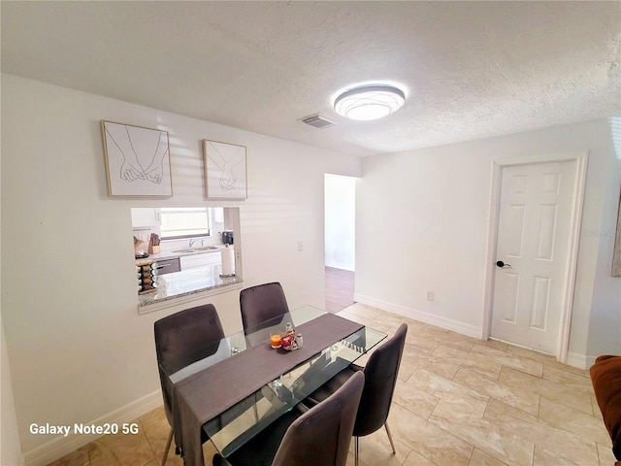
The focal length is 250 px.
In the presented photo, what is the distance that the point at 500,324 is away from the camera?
115 inches

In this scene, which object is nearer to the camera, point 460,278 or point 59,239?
point 59,239

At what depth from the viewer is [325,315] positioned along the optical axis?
84.7 inches

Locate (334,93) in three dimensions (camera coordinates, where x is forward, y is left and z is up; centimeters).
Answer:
(162, -16, 91)

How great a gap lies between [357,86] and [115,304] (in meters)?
2.23

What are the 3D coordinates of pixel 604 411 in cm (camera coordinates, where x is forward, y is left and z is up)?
(110, -130, -79)

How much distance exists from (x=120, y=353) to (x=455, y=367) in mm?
2946

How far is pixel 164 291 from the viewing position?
2.16m

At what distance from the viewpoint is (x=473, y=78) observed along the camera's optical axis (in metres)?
1.45

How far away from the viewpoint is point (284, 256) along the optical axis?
9.56 feet

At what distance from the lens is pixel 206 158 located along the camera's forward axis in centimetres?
215

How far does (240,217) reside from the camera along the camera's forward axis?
247cm

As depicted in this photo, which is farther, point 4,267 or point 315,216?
point 315,216

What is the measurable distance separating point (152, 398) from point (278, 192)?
7.05 ft

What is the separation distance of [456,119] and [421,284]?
7.05ft

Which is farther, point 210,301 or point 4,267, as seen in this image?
point 210,301

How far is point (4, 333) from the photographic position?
56.0 inches

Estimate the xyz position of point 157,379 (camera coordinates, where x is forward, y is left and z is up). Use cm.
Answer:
(201, 124, -118)

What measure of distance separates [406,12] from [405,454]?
239cm

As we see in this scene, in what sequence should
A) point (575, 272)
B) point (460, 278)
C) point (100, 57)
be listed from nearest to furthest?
1. point (100, 57)
2. point (575, 272)
3. point (460, 278)

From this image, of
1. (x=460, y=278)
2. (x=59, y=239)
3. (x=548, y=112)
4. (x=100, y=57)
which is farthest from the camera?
(x=460, y=278)

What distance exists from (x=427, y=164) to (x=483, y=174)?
639 mm

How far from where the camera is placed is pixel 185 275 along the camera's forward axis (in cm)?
269
